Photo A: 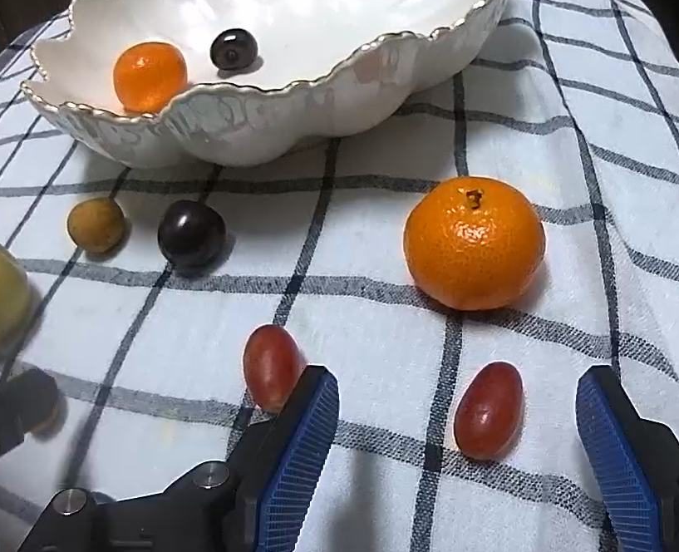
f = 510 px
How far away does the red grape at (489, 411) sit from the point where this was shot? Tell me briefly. 5.3 inches from the camera.
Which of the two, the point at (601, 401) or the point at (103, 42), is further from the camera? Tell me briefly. The point at (103, 42), by depth.
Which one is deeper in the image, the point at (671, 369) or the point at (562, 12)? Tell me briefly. The point at (562, 12), by depth.
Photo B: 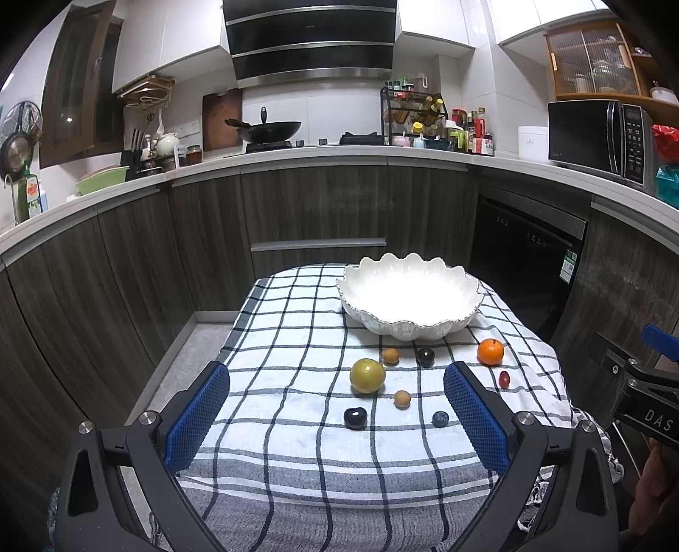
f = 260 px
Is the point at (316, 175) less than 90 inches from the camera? yes
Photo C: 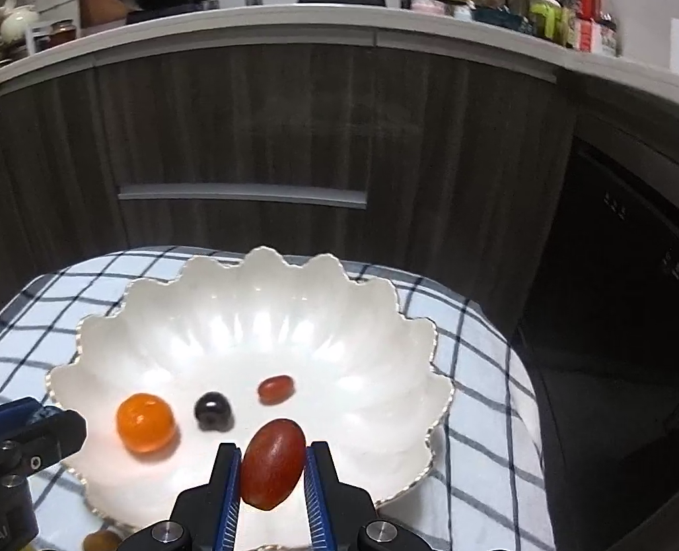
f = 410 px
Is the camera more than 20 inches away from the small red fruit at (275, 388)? no
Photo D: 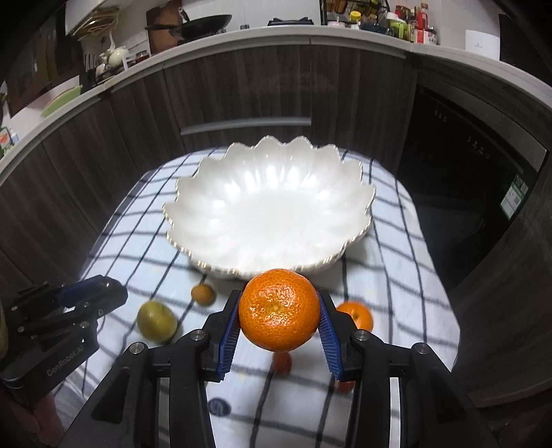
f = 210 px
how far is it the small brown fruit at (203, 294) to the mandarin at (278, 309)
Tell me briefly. 6.4 inches or so.
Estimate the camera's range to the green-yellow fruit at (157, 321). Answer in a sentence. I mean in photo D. The camera is 7.1 inches from the green-yellow fruit at (157, 321).
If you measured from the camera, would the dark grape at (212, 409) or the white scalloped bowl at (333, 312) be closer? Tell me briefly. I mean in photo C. Closer: the dark grape
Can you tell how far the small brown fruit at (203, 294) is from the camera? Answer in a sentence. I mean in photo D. I'd estimate 8.9 inches.
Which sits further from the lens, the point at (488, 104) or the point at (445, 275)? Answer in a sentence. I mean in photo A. It would be the point at (488, 104).
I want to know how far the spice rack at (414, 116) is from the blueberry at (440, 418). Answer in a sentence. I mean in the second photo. They're about 56.7 inches apart.
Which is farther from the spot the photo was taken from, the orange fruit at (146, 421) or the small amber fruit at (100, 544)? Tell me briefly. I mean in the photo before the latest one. The orange fruit.
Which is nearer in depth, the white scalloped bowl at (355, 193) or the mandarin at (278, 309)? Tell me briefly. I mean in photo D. Closer: the mandarin
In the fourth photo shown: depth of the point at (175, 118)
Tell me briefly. 29.8 inches.
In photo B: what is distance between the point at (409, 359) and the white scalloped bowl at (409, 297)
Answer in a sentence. That's roughly 7.4 inches.
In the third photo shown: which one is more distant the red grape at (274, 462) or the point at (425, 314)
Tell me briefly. The point at (425, 314), by depth.
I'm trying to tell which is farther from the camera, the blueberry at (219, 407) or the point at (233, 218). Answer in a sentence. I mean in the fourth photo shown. I think the point at (233, 218).
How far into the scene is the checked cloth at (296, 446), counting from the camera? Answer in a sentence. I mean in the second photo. That's 10.4 inches.
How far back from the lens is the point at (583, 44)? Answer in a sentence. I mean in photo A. I'd estimate 9.8 inches.
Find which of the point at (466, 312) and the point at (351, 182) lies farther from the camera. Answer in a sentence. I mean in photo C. The point at (351, 182) is farther.
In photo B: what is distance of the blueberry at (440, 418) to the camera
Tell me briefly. 10.8 inches or so.
